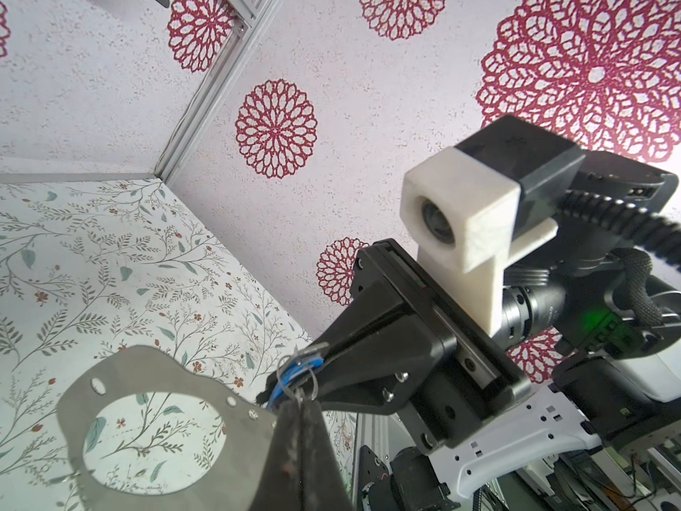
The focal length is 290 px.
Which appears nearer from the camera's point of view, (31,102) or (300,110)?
(31,102)

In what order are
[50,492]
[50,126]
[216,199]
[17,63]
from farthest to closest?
1. [216,199]
2. [50,126]
3. [17,63]
4. [50,492]

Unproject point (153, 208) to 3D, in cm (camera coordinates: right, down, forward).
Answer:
(-41.0, -9.8, 57.3)

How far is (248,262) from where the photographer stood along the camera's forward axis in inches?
30.20

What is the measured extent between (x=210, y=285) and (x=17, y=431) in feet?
1.131

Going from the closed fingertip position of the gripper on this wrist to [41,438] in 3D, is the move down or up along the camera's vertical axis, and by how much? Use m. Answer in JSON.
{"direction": "down", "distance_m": 0.115}

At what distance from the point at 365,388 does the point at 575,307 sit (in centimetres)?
16.1

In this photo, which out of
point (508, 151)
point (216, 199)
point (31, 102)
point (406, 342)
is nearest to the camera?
point (508, 151)

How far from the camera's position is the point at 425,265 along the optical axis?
0.175 meters

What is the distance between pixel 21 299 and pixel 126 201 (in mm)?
285

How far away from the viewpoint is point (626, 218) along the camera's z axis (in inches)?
4.29

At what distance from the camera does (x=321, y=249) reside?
73.3 cm

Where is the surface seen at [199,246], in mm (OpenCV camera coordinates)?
(-321, -20, 610)

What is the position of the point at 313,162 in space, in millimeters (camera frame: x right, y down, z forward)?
(-71, -209, 683)

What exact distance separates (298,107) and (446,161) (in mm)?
638

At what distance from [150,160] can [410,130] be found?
2.081ft

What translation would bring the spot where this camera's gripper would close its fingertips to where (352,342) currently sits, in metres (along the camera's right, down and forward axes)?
(0.019, -0.009, 0.055)

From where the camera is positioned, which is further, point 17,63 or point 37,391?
point 17,63

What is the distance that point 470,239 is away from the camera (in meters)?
0.098

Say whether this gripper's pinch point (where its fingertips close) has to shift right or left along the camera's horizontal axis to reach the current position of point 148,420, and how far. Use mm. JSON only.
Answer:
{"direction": "left", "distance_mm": 217}

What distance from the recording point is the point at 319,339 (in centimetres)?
14.6

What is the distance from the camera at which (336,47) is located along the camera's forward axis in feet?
2.025

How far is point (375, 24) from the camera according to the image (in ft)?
1.968

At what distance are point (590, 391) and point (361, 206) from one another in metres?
0.472

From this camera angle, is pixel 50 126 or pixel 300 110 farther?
pixel 300 110

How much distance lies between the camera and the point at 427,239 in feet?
0.398

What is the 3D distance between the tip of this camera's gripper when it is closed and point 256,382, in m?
0.442
